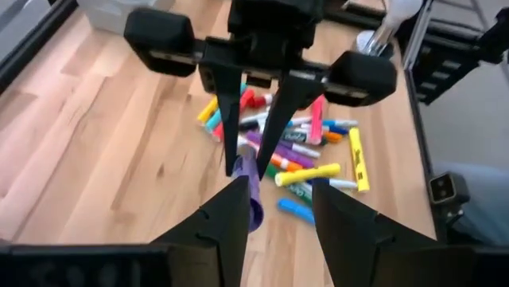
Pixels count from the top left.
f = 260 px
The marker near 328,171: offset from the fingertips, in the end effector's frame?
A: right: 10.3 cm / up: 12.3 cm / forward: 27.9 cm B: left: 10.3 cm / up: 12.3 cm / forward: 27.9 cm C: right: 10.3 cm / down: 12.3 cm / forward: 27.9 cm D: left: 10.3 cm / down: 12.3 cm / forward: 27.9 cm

C

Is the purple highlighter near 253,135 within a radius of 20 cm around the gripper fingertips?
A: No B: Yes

A

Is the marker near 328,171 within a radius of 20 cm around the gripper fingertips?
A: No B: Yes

A

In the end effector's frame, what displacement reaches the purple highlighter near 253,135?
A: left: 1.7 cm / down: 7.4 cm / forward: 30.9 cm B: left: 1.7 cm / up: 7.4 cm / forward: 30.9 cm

A

